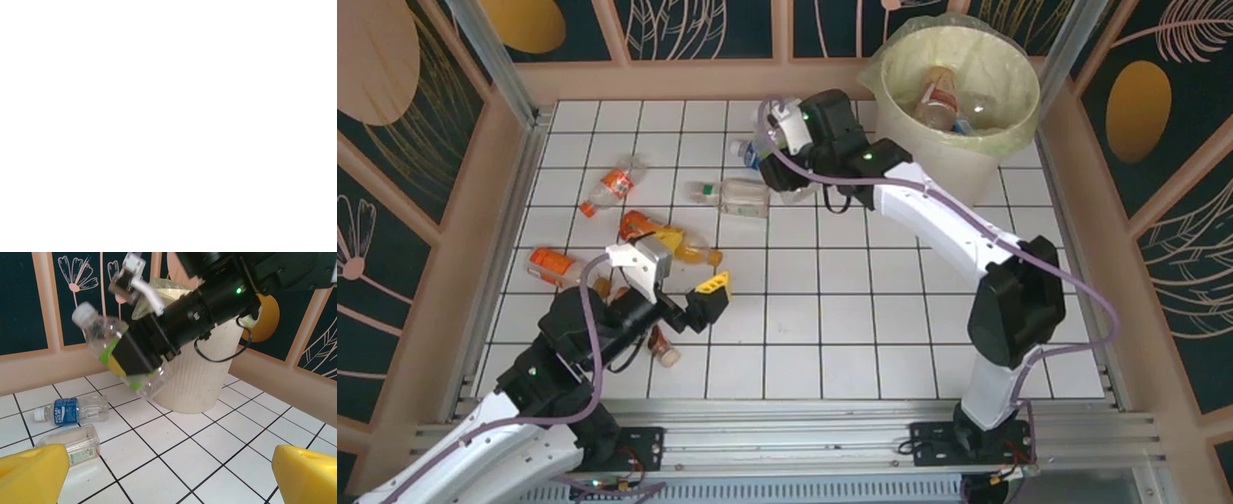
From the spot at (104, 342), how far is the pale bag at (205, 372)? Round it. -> Approximately 0.28 m.
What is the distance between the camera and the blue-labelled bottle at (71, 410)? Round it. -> Approximately 0.46 m.
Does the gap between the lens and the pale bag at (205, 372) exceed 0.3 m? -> Yep.
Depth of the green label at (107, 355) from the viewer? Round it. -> Approximately 0.29 m.
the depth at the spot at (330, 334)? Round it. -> Approximately 0.62 m.
